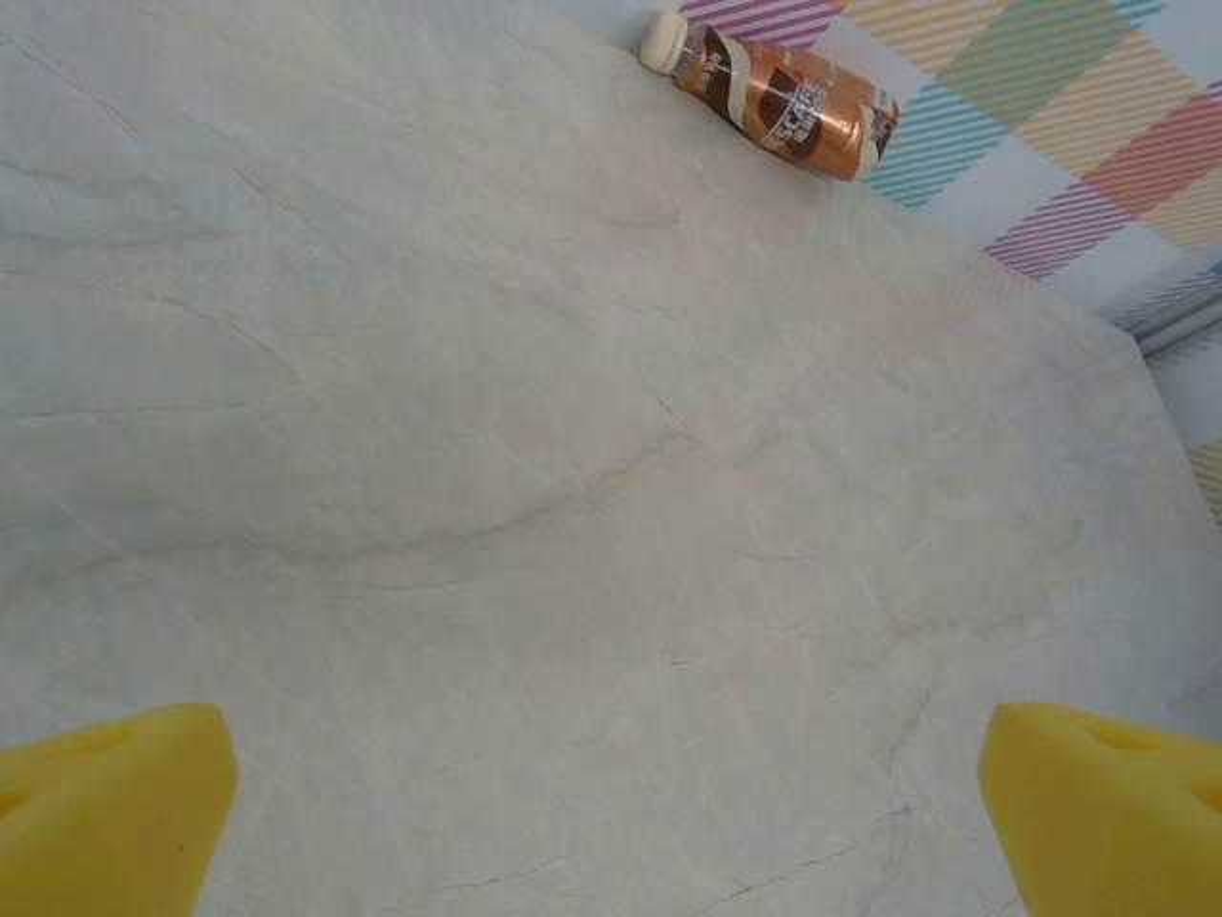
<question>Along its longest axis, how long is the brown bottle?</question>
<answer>Measured end to end, the brown bottle is approximately 164 mm.</answer>
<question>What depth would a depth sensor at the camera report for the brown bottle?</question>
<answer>The range from the camera to the brown bottle is 453 mm.</answer>
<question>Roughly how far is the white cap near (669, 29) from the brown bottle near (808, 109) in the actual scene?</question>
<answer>The estimated distance from the brown bottle near (808, 109) to the white cap near (669, 29) is 96 mm.</answer>
